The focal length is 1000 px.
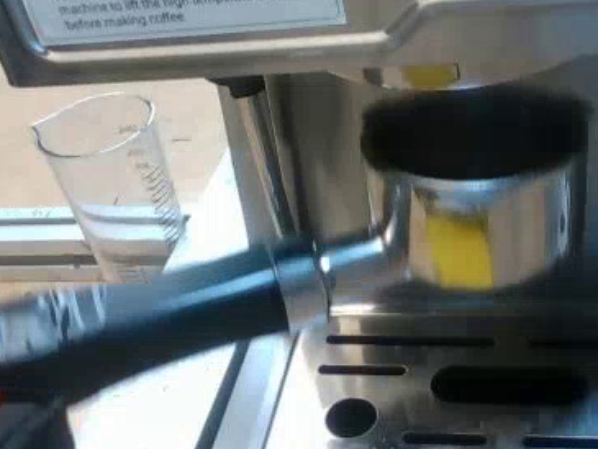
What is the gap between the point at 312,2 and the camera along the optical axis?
0.684ft

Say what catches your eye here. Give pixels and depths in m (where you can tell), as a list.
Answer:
- metal holder (480, 222): 0.248 m
- measuring glass (108, 181)
- steam wand (264, 153): 0.363 m

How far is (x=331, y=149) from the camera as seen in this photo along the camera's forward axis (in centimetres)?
36.4

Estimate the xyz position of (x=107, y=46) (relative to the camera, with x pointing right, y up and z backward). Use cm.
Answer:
(-4.2, 3.9, -22.6)

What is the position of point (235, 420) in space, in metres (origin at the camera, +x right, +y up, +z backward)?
(-0.024, -0.074, -0.382)

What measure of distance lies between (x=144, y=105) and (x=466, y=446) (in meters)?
0.226

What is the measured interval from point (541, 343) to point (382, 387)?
62 millimetres

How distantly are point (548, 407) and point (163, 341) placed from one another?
15.7 centimetres

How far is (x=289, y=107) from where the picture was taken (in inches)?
14.14

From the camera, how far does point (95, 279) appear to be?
55.4 centimetres

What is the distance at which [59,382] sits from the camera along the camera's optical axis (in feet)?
0.840

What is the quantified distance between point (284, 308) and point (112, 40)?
0.266 ft

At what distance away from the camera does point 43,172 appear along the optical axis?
658mm

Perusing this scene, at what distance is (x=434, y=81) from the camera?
230 mm

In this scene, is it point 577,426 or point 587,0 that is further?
point 577,426

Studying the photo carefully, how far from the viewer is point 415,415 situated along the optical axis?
14.11 inches

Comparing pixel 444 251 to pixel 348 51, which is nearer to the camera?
pixel 348 51

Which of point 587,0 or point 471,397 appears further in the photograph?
point 471,397
